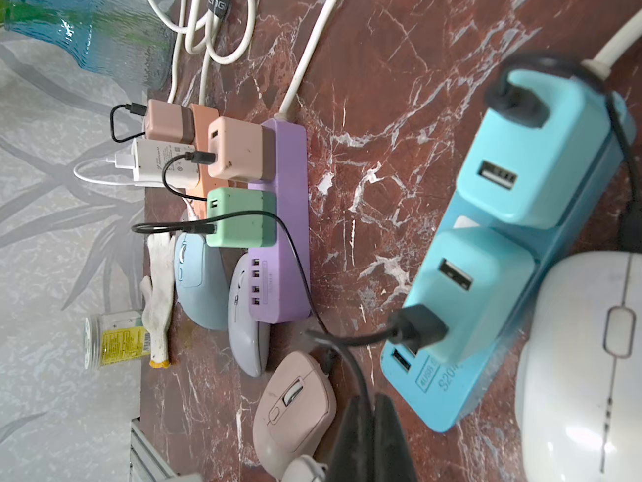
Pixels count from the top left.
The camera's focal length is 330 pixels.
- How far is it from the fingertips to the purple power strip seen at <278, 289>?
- Roughly 184 millimeters
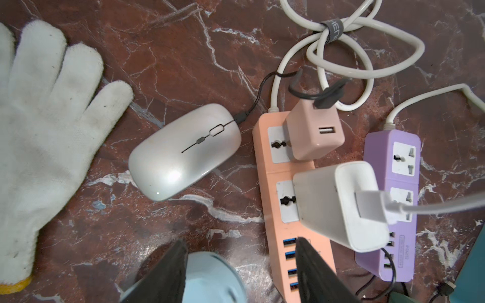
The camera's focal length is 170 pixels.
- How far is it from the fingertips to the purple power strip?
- Roughly 203 millimeters
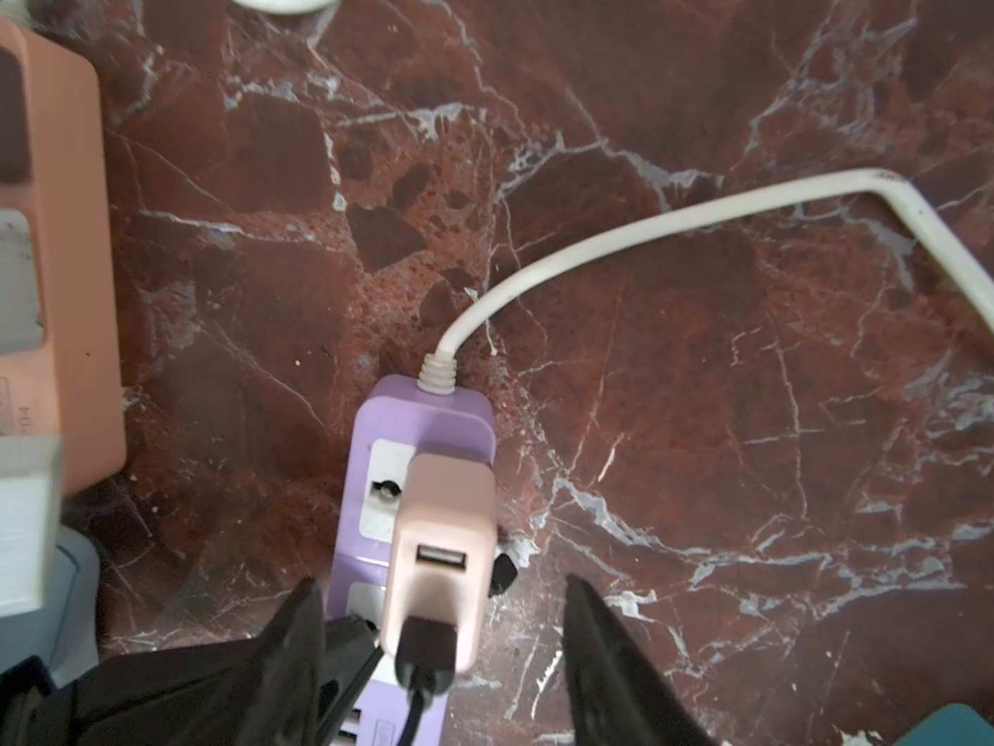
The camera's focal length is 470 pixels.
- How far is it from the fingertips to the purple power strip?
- Roughly 69 millimeters
